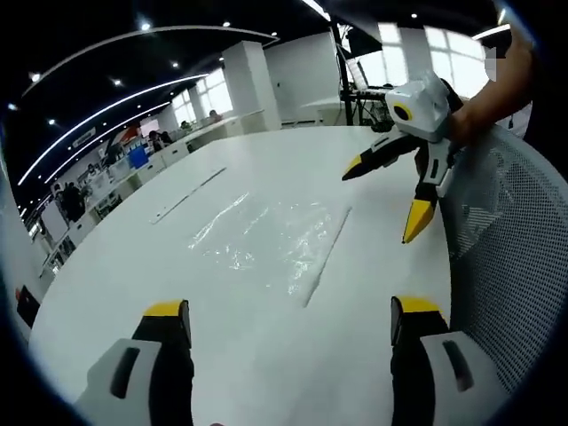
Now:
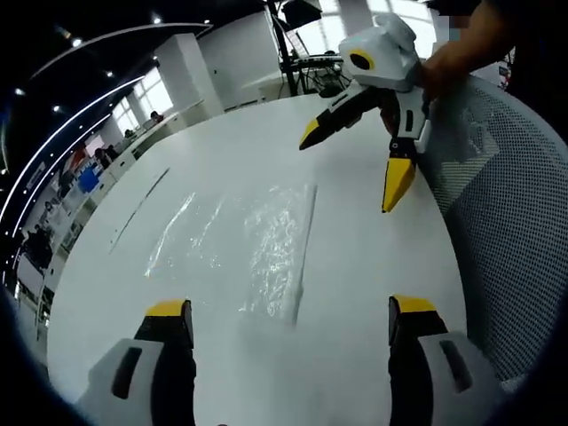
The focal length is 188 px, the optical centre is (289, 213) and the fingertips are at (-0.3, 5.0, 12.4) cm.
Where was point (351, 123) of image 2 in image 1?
[388, 163]
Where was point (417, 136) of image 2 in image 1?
[439, 182]
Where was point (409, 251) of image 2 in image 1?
[414, 277]
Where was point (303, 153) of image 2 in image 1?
[344, 182]
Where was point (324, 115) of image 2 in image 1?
[366, 153]
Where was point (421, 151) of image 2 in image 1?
[441, 195]
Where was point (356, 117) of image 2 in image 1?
[393, 158]
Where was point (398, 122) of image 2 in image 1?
[426, 167]
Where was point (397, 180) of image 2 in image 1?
[417, 218]
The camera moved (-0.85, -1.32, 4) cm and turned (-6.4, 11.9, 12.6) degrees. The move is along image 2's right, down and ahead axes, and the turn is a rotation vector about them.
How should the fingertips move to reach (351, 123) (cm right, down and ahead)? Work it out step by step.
In image 1: (388, 163)
Lens distortion: too large to triangulate
Estimated depth ≈ 23.0 cm
Right of the camera ≈ 8.6 cm
Down from the camera ≈ -12.5 cm
From the fingertips = (right, down, depth) - fingertips = (8.6, -12.5, 23.0) - (-0.3, 5.0, 12.4) = (8.9, -17.5, 10.6) cm
Between the fingers? no
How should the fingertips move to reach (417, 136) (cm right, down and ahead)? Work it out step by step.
In image 1: (439, 182)
Lens distortion: too large to triangulate
Estimated depth ≈ 13.7 cm
Right of the camera ≈ 12.2 cm
Down from the camera ≈ -7.4 cm
From the fingertips = (right, down, depth) - fingertips = (12.2, -7.4, 13.7) - (-0.3, 5.0, 12.4) = (12.5, -12.4, 1.3) cm
Between the fingers? no
